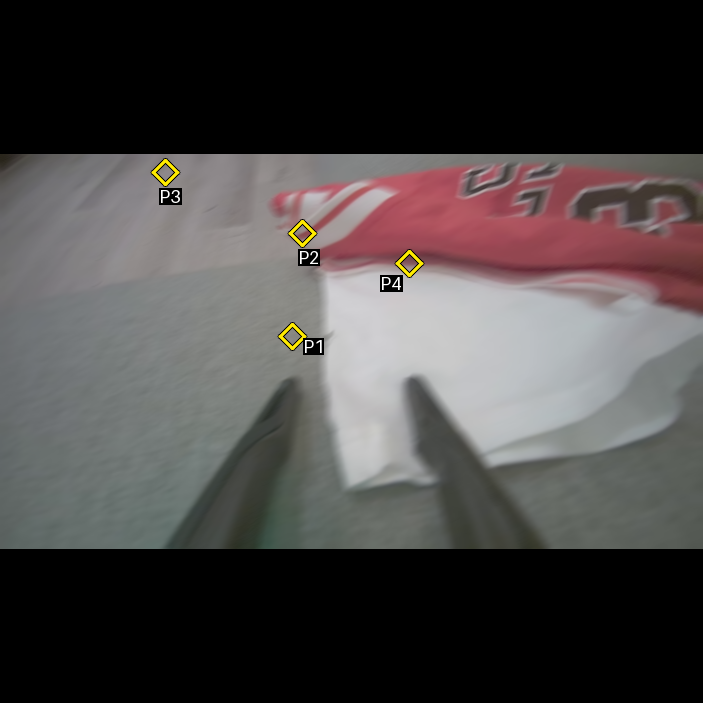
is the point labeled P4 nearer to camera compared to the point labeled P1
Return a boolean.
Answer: false
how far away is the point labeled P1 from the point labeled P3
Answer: 154.8 cm
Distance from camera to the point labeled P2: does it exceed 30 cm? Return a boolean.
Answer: false
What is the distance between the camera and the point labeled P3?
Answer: 114.5 cm
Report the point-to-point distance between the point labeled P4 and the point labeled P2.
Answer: 6.4 cm
